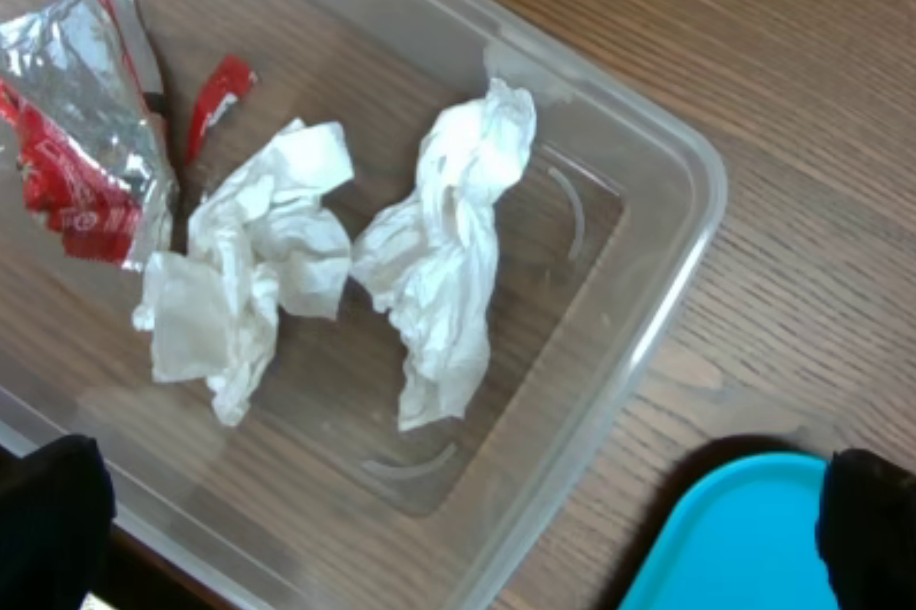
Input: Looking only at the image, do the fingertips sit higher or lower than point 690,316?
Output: Lower.
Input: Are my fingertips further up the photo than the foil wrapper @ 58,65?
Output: No.
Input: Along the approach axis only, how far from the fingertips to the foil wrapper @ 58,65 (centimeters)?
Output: 23.5 cm.
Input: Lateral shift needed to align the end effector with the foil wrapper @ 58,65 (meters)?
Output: 0.171 m to the left.
